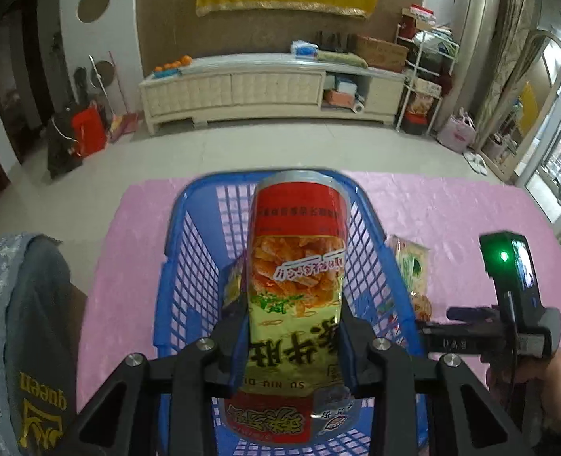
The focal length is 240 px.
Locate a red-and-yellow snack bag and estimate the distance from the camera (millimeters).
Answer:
(297, 285), 96 millimeters

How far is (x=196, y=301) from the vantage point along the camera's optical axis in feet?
0.698

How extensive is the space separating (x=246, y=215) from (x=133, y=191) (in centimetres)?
28.7

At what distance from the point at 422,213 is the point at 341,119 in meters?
1.404

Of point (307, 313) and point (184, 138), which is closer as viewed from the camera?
point (307, 313)

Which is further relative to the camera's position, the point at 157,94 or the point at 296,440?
the point at 157,94

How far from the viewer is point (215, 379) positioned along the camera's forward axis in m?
0.064

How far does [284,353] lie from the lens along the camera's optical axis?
0.091m

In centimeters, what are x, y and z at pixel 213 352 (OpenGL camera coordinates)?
(-2.4, -4.3, -7.4)

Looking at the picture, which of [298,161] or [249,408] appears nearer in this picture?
[249,408]

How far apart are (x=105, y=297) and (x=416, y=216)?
1.718 ft

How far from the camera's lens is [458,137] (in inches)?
54.80

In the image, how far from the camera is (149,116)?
4.194 feet

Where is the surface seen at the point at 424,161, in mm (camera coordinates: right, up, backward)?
(928, 441, -1337)

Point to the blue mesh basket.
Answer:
(193, 254)

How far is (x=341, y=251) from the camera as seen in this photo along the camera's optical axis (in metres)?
0.101

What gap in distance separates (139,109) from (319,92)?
1.370 m

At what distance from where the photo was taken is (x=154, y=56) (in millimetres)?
1248

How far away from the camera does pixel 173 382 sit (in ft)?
0.186
